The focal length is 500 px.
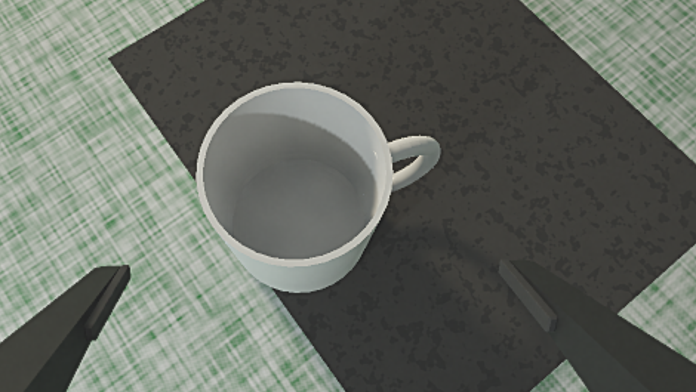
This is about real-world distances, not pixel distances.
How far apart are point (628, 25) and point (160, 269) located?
1.219 ft

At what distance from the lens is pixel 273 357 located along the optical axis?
0.292 m

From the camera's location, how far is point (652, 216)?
1.103 ft

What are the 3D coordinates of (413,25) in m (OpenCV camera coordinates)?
(0.048, -0.125, 0.368)

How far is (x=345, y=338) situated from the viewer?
0.980ft

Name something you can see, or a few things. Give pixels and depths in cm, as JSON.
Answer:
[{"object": "mug", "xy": [301, 182], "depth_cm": 32.2}]

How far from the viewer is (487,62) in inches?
14.28

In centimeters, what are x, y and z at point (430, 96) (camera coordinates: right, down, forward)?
(5.6, -6.9, 35.1)

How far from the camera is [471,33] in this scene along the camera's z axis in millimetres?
370

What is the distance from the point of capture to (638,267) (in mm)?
325

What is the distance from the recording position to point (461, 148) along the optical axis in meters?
0.341

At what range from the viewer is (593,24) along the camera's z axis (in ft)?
1.243

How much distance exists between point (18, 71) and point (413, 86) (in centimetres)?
28.3

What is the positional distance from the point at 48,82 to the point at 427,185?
0.901 feet
